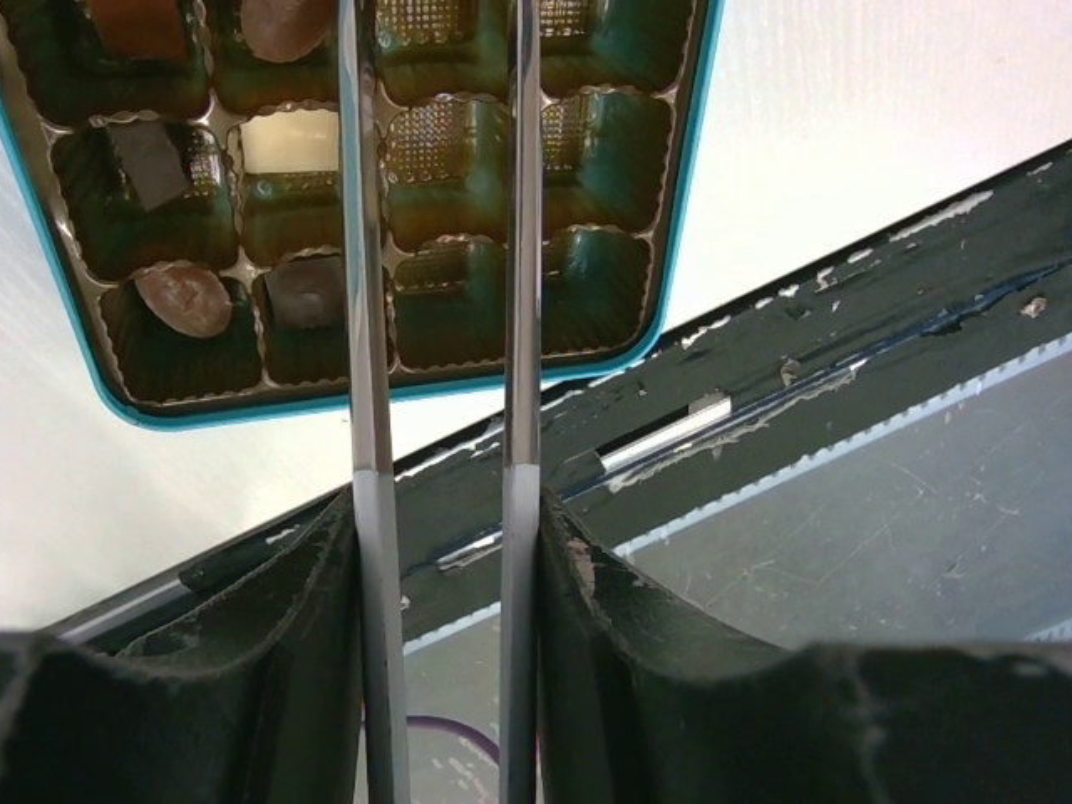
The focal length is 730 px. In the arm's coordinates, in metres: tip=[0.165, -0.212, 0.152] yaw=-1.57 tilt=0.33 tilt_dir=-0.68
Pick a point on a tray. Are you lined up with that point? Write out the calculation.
Tray: at (627, 51)
Spot straight below the gripper: (368, 229)
Offset right in the image ≈ 0.076 m
Offset up in the image ≈ 0.063 m
Image right, in the arm's axes = (cos(yaw), sin(yaw)) = (cos(-1.57), sin(-1.57)) = (0.001, -1.000)
Image up, in the arm's axes = (-sin(yaw), cos(yaw)) = (1.000, 0.001)
Move = offset right · image right + offset up · image up = 0.076 · (0.001, -1.000) + 0.063 · (1.000, 0.001) = (0.063, -0.076) m
New position = tip + move = (0.165, -0.212) + (0.063, -0.076) = (0.228, -0.288) m
Distance to move = √(0.063² + (-0.076)²) = 0.099 m
Lined up (within 0.02 m)? 0.099 ≥ 0.02, so no
